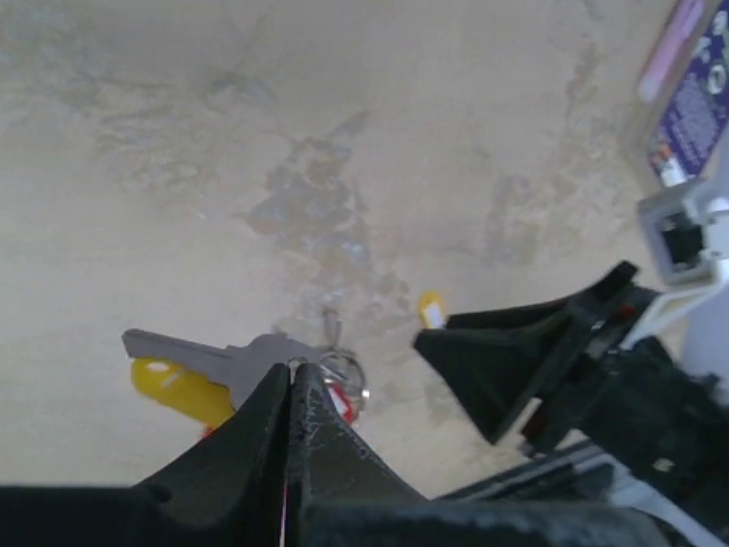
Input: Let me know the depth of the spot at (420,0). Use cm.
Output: 43.6 centimetres
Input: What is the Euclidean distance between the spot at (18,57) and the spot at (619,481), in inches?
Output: 28.5 inches
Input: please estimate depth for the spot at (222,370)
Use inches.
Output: 6.1 inches
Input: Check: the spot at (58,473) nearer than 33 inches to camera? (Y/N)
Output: Y
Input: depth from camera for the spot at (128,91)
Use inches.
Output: 13.0 inches
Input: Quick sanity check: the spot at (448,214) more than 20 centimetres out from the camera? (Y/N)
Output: Y
